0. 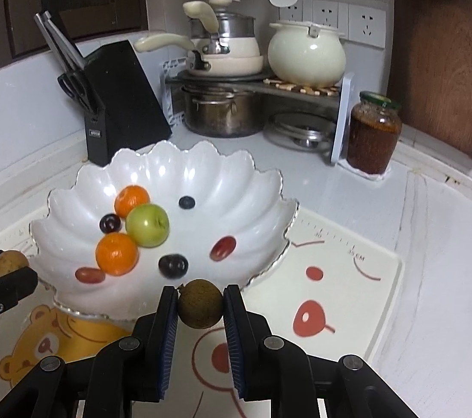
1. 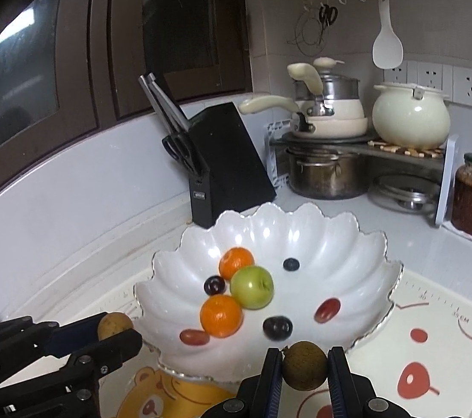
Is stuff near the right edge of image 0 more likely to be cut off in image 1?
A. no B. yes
B
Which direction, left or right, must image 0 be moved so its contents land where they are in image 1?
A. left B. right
B
